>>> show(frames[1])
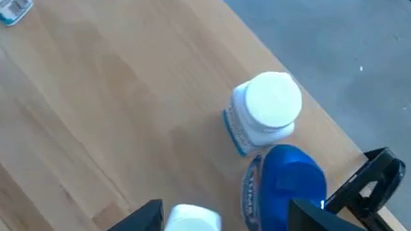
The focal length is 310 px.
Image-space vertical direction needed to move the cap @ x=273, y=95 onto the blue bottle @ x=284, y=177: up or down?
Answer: down
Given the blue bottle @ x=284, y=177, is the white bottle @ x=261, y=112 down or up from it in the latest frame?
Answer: up
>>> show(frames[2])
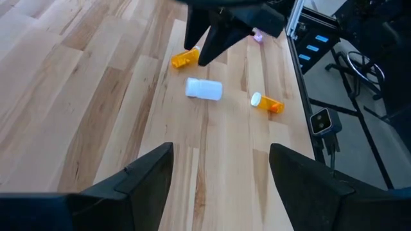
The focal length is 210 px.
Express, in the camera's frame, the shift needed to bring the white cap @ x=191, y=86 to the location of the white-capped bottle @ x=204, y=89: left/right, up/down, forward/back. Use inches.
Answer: right 0.9 / down 0.2 / forward 0.1
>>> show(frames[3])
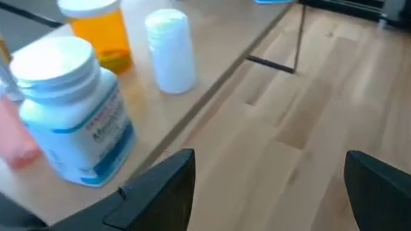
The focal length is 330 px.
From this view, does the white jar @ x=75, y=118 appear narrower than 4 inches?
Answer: yep
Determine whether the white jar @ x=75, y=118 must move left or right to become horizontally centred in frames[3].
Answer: right
